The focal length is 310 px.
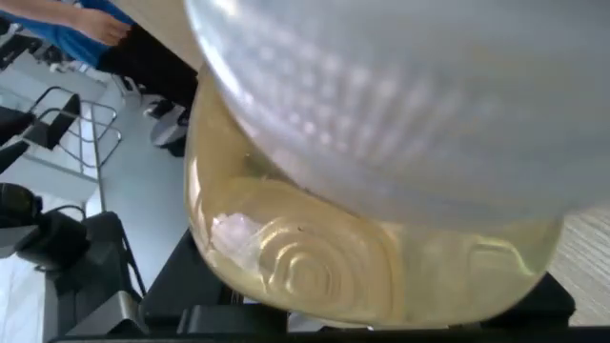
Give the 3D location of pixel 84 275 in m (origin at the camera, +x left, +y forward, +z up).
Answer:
(0.427, 0.600, -0.206)

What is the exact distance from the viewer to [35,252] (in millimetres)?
596

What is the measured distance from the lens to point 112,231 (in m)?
0.678

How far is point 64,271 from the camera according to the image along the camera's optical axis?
0.632 m

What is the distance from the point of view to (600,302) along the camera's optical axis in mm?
239

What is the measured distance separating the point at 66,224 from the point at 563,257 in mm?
801

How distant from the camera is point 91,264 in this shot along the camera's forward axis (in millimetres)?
616

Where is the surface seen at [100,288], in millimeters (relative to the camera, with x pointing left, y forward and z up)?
(371, 562, -216)

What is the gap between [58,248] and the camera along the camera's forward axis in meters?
0.614

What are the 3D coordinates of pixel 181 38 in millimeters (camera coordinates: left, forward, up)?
(299, 757, 322)

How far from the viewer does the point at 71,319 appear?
0.539m

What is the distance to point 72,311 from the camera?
1.803 feet

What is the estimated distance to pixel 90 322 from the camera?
0.500 metres
